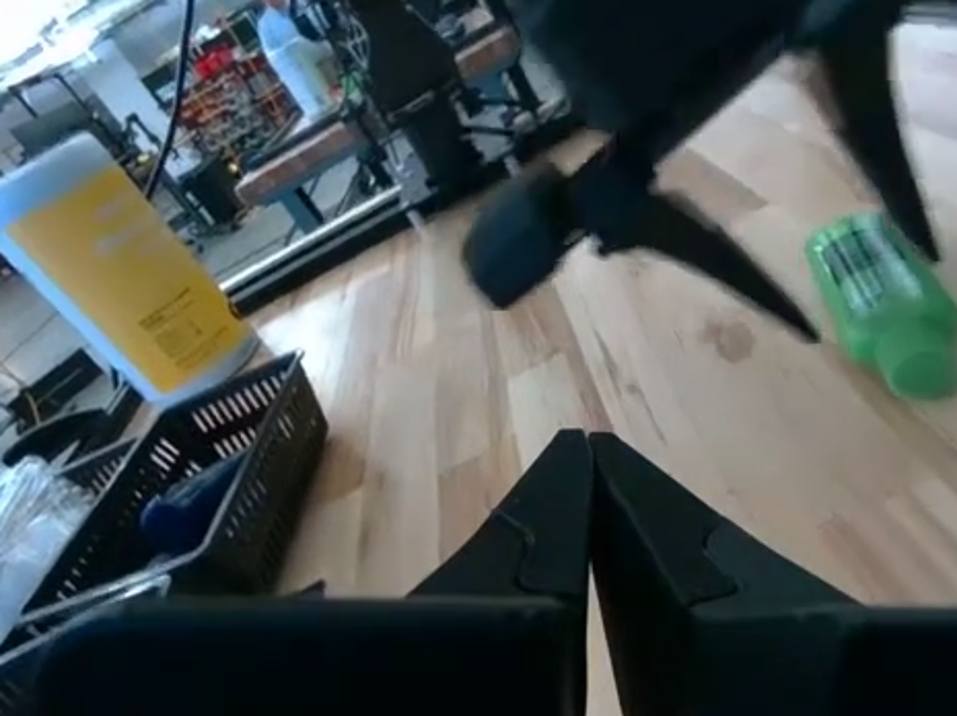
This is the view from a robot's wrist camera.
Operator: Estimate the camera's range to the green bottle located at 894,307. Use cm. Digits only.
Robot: 23.5
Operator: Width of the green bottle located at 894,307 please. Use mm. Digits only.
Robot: 40
